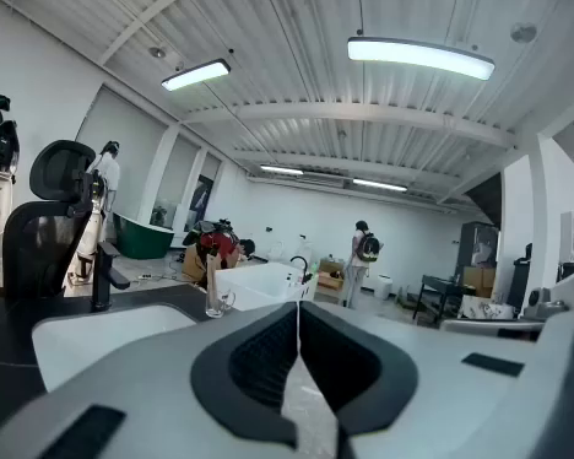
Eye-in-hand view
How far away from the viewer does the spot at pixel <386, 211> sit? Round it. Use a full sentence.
Relative to the camera, the spot at pixel <386, 211> sits at a depth of 4.6 m.
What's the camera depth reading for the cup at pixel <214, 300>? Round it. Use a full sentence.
The camera's distance to the cup at pixel <214, 300> comes out to 0.6 m.
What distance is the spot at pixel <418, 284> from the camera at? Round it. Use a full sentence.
In camera coordinates, the spot at pixel <418, 284> has a depth of 4.2 m.
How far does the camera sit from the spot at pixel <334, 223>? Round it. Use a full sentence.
The spot at pixel <334, 223> appears at a camera distance of 4.9 m.
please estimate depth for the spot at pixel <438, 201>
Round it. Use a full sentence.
From where the picture was taken, the spot at pixel <438, 201> is about 3.8 m away.
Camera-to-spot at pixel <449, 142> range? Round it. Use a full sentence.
As far as I can tell, the spot at pixel <449, 142> is 2.1 m from the camera.
